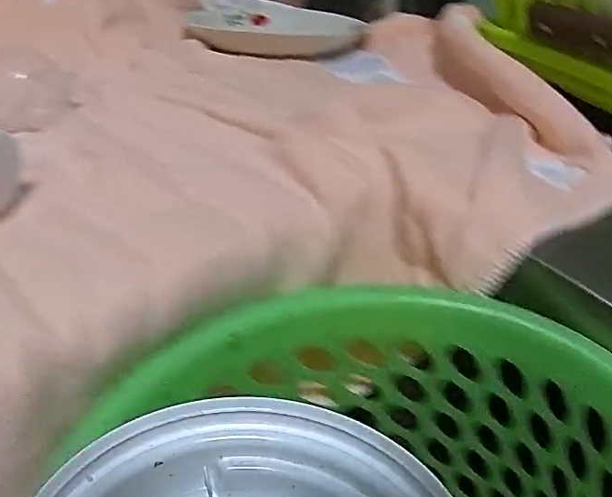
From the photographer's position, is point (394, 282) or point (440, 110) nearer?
point (394, 282)

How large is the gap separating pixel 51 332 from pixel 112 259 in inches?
1.69

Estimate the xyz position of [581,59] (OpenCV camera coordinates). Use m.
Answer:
(0.205, -0.156, 0.375)

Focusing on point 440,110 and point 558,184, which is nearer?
point 558,184

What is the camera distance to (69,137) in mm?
326

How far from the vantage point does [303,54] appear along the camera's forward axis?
1.654 ft

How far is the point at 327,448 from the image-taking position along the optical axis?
0.352ft

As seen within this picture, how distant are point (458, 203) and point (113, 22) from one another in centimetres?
40.4

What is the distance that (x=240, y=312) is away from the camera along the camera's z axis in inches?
9.13

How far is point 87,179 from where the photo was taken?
0.271 meters

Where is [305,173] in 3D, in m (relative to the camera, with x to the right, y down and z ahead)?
(0.000, -0.036, 0.269)

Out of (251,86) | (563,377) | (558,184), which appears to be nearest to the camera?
(563,377)

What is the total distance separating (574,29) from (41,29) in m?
0.463

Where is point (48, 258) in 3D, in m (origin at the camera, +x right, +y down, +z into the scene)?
(-0.104, 0.000, 0.214)

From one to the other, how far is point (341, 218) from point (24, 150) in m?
0.204

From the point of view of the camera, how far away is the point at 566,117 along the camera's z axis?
33.7 cm

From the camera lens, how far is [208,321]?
0.225 m

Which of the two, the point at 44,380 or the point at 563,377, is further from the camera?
the point at 563,377

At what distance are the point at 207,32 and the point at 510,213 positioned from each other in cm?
35.8

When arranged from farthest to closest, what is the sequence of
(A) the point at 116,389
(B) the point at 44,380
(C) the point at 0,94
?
1. (C) the point at 0,94
2. (A) the point at 116,389
3. (B) the point at 44,380

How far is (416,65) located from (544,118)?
187 mm

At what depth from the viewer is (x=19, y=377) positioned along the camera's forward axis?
0.550 feet

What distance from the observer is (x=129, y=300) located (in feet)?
0.650
